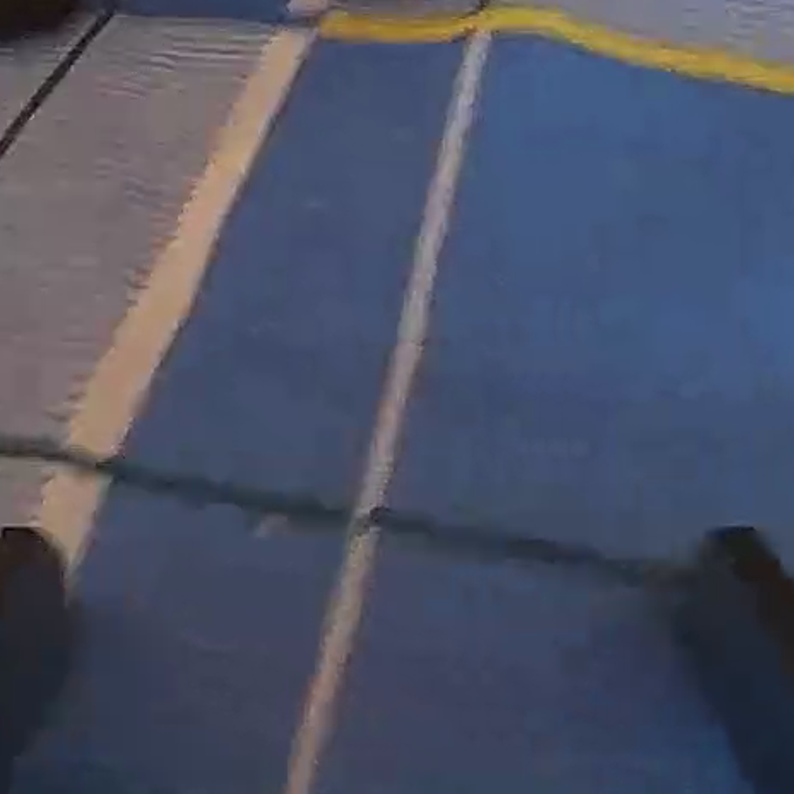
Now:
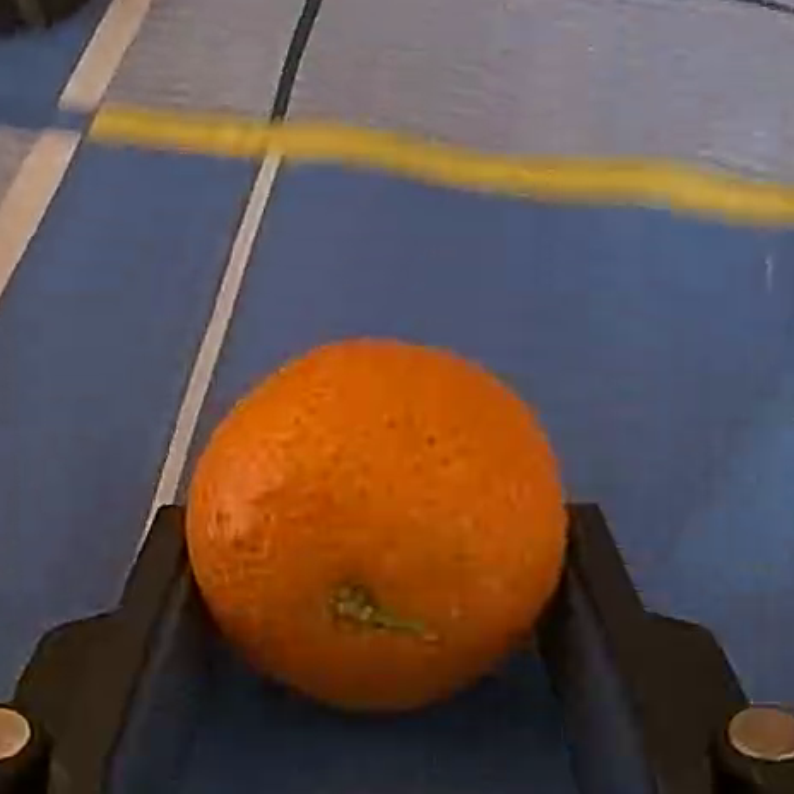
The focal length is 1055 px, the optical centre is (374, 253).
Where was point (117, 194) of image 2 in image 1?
[350, 72]
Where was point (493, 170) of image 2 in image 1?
[665, 63]
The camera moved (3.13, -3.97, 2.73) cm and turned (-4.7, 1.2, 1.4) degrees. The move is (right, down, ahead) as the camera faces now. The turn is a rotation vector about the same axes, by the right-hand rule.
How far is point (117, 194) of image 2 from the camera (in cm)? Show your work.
Match in image 1: (350, 72)
Lens distortion: small
With the camera's turn undone = (350, 72) rotated by (4.7, -1.2, -1.4) degrees = (322, -18)
Parallax in y = -18 − 194 = -212 px
Pixels from centre = -18 − 253 = -271 px
Depth = (focal length × move down − pixels from centre × move ahead) ÷ parallax = (1055 × (-3.97) − (-271) × 2.73) ÷ (-212) = (-4188.35 − (-739.83)) ÷ (-212) = -3448.52 ÷ (-212) = 16.3 cm
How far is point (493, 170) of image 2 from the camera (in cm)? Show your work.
Match in image 1: (665, 63)
Lens distortion: too large to triangulate
Depth by eye ≈ 16.0 cm
